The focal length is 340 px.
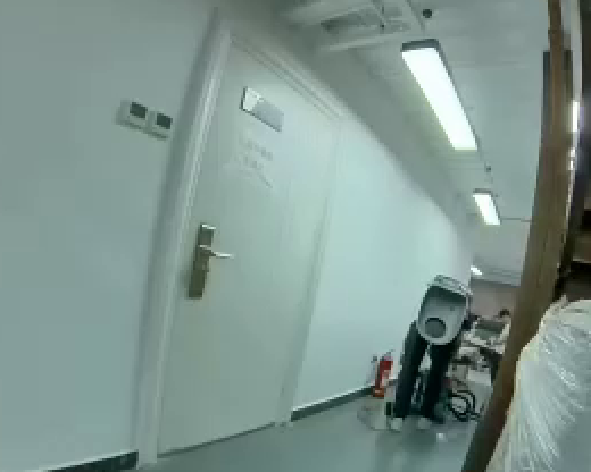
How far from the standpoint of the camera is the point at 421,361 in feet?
9.289

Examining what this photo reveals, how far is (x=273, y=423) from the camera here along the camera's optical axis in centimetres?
227.1

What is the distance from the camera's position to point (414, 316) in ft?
14.370

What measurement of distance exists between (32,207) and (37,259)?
19.5 centimetres

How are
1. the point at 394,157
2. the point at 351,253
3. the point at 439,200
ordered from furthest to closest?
the point at 439,200, the point at 394,157, the point at 351,253

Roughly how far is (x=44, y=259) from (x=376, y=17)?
230.1 centimetres

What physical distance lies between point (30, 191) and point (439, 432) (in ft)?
11.328

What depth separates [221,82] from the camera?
5.790 feet

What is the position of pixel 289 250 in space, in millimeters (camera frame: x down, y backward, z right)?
(95, -2281, -38)

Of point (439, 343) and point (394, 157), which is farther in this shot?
point (394, 157)

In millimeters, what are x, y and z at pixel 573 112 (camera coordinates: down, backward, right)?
(-718, -1529, 1416)

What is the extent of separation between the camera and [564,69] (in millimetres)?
1534

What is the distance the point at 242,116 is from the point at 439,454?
2788 mm

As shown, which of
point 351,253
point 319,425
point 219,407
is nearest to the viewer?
point 219,407

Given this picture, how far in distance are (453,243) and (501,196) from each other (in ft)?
3.560

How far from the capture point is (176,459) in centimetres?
157.1

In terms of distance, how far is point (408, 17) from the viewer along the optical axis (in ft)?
5.817

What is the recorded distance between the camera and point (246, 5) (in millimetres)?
1838

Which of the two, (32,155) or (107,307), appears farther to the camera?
(107,307)

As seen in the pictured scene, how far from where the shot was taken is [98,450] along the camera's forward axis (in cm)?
127.1

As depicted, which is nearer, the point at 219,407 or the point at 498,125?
the point at 219,407

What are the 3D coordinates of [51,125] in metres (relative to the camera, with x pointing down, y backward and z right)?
(-0.456, -1.157, -0.900)

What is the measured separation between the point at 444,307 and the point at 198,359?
6.545 feet
